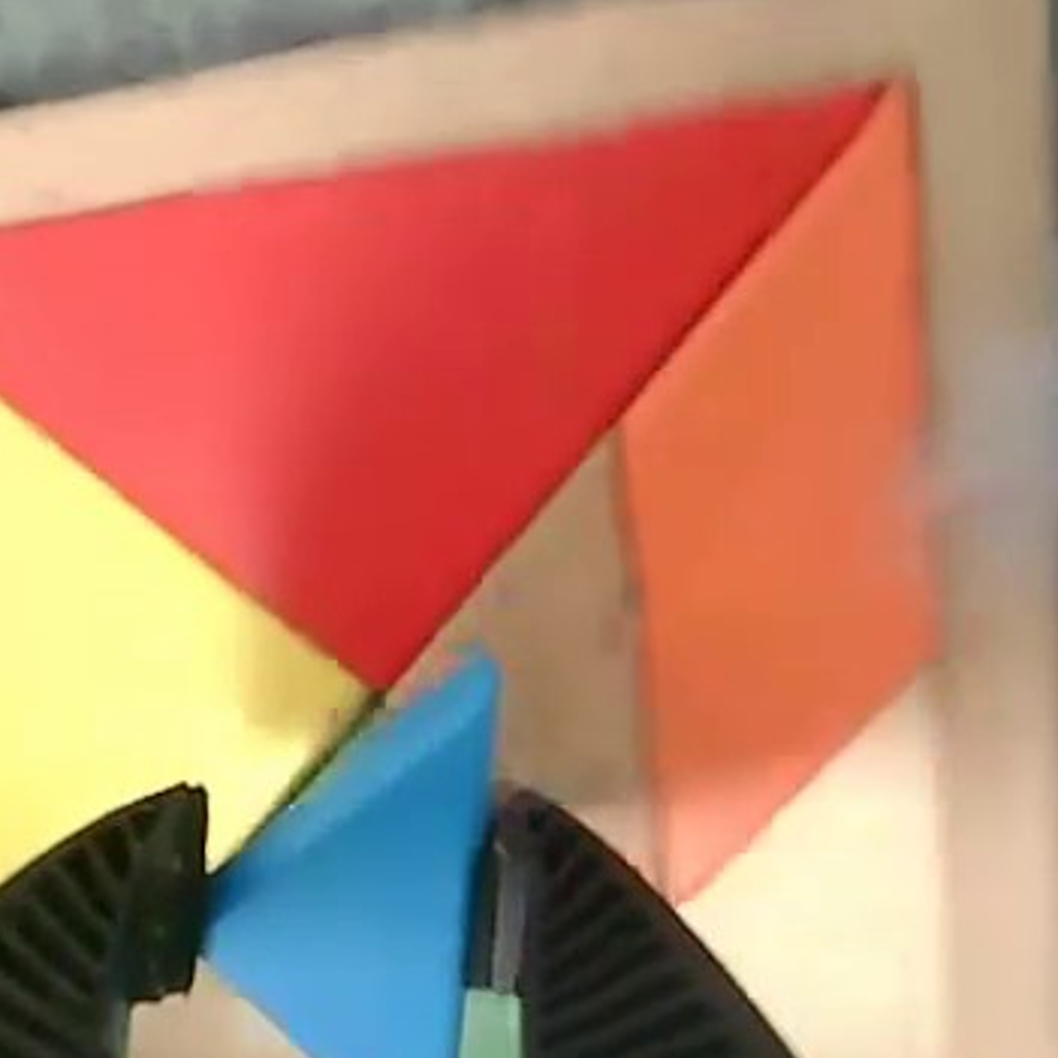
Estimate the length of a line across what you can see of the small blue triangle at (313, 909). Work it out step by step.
Physical size ≈ 2.4 cm
Endpoints: (208, 906), (476, 916)
Size in pixels = √((476 − 208)² + (916 − 906)²) = 268 px
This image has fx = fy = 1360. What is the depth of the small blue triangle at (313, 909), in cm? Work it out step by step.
Distance from the camera = focal length × physical size / size in pixels = 1360 × 2.4 / 268 = 12.2 cm
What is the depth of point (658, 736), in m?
0.13
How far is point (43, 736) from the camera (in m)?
0.15
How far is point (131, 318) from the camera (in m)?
0.13
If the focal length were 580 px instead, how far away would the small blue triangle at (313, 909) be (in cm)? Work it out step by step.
Distance from the camera = focal length × physical size / size in pixels = 580 × 2.4 / 268 = 5.2 cm
